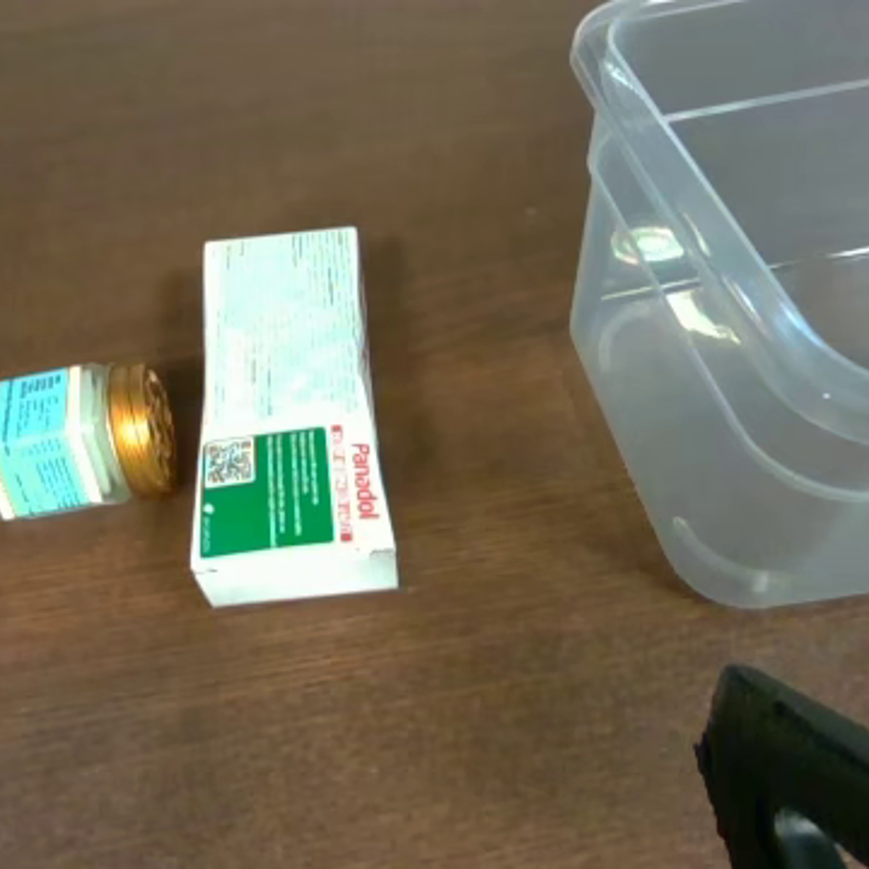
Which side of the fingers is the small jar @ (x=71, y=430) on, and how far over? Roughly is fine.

left by 0.07 metres

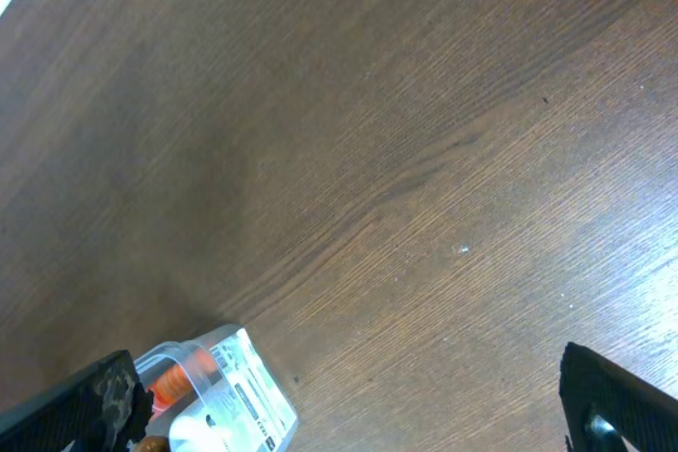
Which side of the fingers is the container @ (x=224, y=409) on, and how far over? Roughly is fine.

left by 0.08 metres

